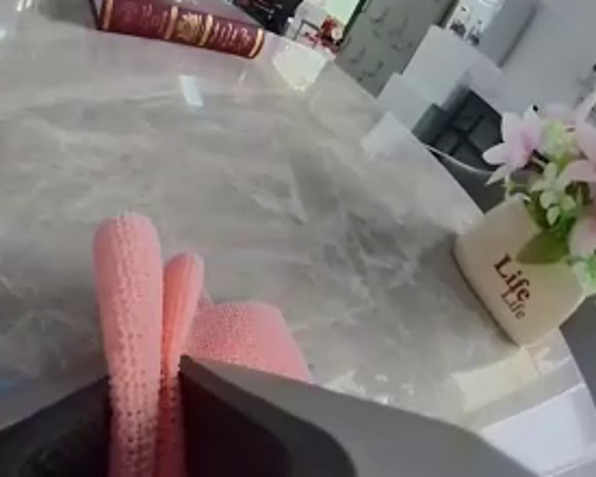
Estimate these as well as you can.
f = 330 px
How far is the surface at (321, 5) to the surface at (211, 282)? Round it. Don't use digits. -> Four hundred seventy-three centimetres.
Distance of the surface at (382, 371) from the lens? Round it. Don't use digits. -> Nineteen centimetres.
I need to know if the surface at (321, 5) is closer than 170 centimetres to the camera. True or false? -> False.
Is the surface at (421, 384) nearer the camera than the surface at (367, 124), or is it the reverse? -> The surface at (421, 384).
The surface at (81, 89) nearer to the lens than the surface at (211, 282)? True or false? -> False.
what depth is the surface at (81, 356) at
Round it. Don't use digits. -> Ten centimetres.
